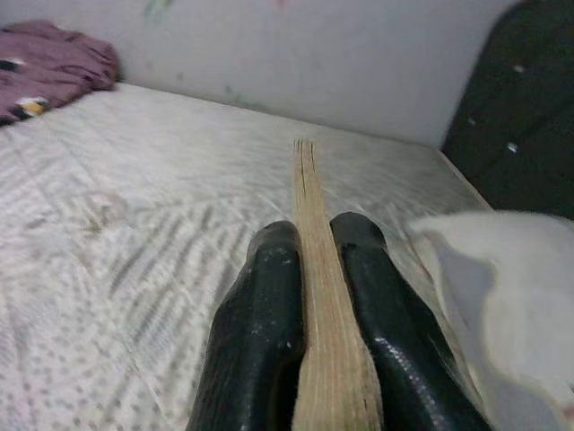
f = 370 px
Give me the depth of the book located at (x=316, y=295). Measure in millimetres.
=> 69 millimetres
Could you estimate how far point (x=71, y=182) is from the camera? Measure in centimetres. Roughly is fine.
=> 71 centimetres
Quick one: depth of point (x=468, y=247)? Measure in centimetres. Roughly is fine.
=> 57 centimetres
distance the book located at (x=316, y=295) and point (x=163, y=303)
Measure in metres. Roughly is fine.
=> 0.47 metres
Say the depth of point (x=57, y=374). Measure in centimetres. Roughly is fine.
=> 38 centimetres
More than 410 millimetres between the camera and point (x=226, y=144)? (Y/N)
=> Y
